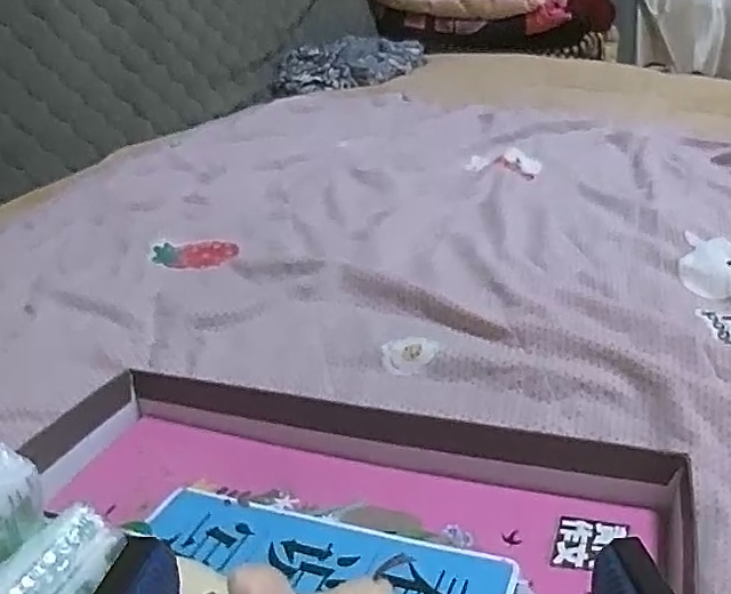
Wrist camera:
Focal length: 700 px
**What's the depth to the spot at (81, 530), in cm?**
Approximately 21.1 centimetres.

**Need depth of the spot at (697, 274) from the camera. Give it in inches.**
Approximately 18.7 inches.

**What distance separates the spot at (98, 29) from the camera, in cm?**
Approximately 92.8 centimetres.

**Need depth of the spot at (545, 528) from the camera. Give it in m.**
Approximately 0.286 metres.

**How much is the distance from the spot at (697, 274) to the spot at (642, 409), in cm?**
Approximately 17.8 centimetres.

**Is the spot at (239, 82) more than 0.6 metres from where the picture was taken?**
Yes.

